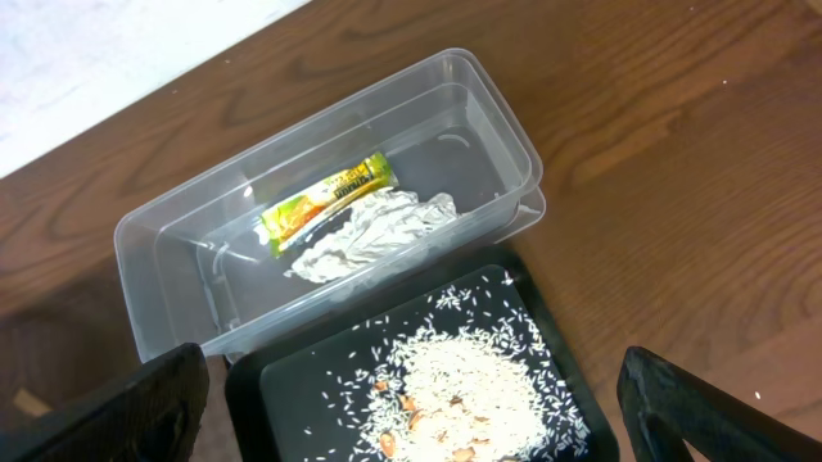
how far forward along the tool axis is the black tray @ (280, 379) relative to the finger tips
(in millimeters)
Along the tool axis, the black tray @ (280, 379) sits beyond the tool tip by 213 mm.
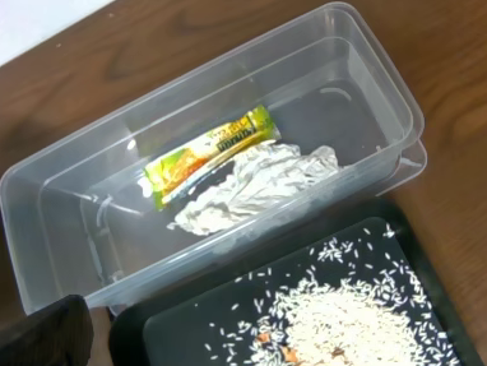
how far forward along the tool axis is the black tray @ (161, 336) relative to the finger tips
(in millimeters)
Along the tool axis, the black tray @ (161, 336) sits beyond the tool tip by 211 mm.
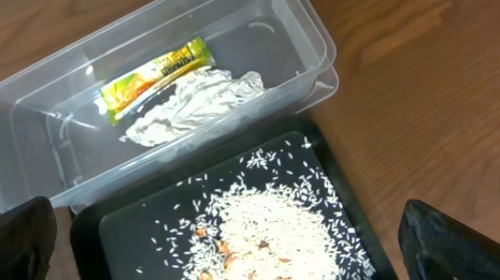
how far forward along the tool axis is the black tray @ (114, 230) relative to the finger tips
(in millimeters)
Along the tool axis, the black tray @ (114, 230) sits beyond the tool tip by 211 mm.
